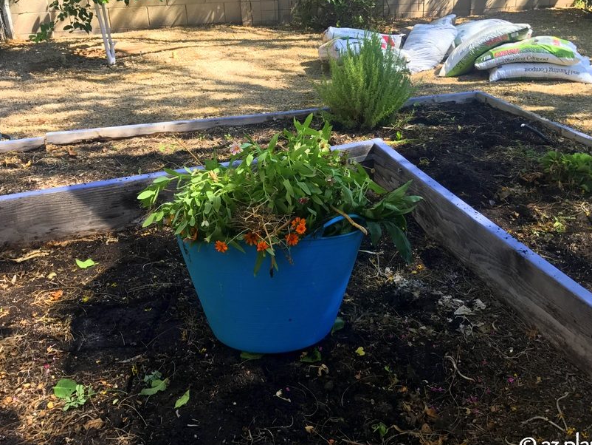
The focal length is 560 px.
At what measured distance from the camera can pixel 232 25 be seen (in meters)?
8.43

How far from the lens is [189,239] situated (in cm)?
161

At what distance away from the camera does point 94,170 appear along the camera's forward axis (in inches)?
124

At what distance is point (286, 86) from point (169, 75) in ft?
4.42

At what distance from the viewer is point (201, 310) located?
2.09 meters

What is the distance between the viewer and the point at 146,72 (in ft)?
19.7

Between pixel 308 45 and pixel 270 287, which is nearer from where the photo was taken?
pixel 270 287

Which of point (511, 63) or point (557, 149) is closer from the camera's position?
point (557, 149)

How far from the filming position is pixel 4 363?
72.7 inches

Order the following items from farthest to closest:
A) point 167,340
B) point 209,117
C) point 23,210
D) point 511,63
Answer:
point 511,63 → point 209,117 → point 23,210 → point 167,340

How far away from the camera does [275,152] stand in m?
1.89

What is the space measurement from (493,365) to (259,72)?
473 centimetres

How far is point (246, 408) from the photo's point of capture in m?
1.64

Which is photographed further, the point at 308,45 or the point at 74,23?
the point at 308,45

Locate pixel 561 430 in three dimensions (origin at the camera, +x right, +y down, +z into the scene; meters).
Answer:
(0.72, 0.57, 1.54)

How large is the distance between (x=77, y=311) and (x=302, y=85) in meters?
3.80

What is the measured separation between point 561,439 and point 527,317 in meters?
0.50

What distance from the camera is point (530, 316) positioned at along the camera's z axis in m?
1.93

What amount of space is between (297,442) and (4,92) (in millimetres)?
5022

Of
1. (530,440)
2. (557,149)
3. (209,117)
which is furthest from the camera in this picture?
(209,117)

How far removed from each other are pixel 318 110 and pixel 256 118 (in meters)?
0.44

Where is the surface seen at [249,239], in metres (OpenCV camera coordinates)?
(-0.13, 0.05, 1.53)

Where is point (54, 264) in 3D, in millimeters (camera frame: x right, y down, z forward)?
(-1022, 175, 2382)
